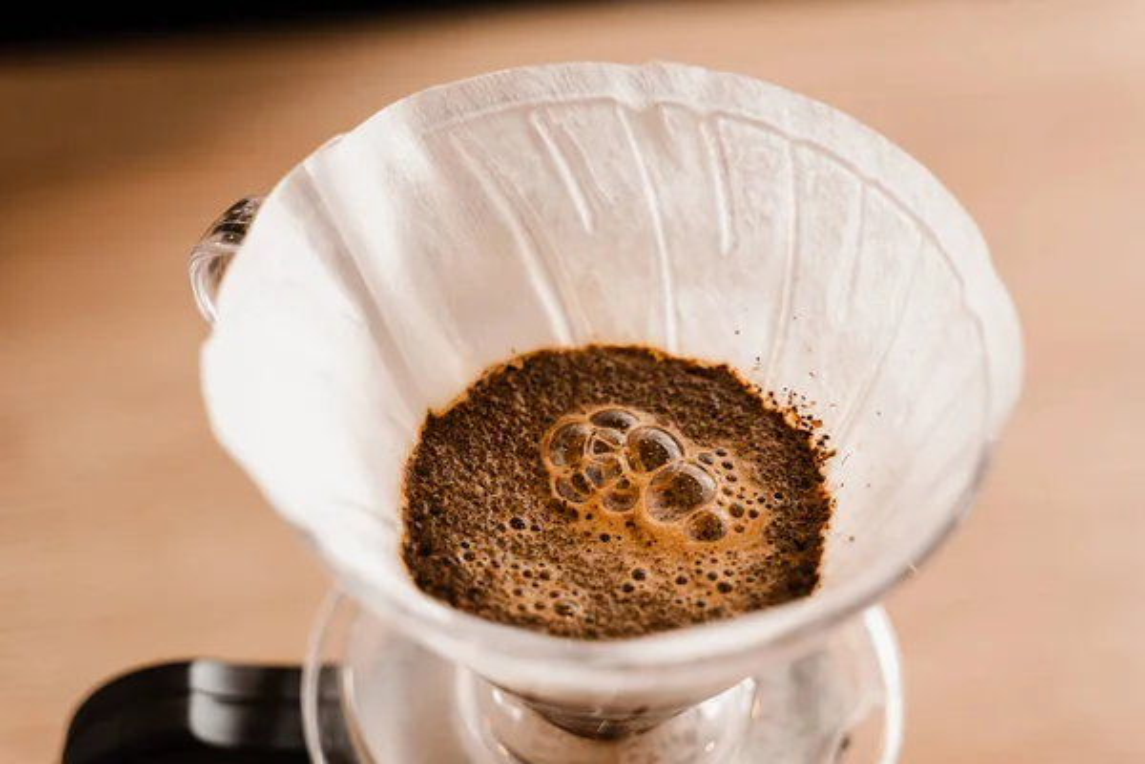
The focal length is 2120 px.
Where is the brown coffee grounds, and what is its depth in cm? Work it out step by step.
Location: (613, 495)
Edges: (407, 495), (831, 499)
Span in pixels = √((831 − 407)² + (499 − 495)²) = 424 px
Actual span ≈ 6.2 cm
Depth = focal length × actual span / span in pixels = 2120 × 6.2 / 424 = 31.0 cm
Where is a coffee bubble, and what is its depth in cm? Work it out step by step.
Location: (678, 491)
Edges: (647, 507), (710, 476)
Span in pixels = √((710 − 647)² + (507 − 476)²) = 70 px
Actual span ≈ 1.0 cm
Depth = focal length × actual span / span in pixels = 2120 × 1.0 / 70 = 30.3 cm
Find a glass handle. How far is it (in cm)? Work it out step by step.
Location: (220, 253)
Edges: (199, 310), (245, 197)
Span in pixels = √((245 − 199)² + (310 − 197)²) = 122 px
Actual span ≈ 1.7 cm
Depth = focal length × actual span / span in pixels = 2120 × 1.7 / 122 = 29.5 cm
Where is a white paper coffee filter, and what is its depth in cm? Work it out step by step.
Location: (609, 270)
Edges: (220, 304), (1010, 310)
Span in pixels = √((1010 − 220)² + (310 − 304)²) = 790 px
Actual span ≈ 11.6 cm
Depth = focal length × actual span / span in pixels = 2120 × 11.6 / 790 = 31.1 cm
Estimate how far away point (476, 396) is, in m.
0.32
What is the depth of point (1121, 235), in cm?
41.0
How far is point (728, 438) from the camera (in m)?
0.32
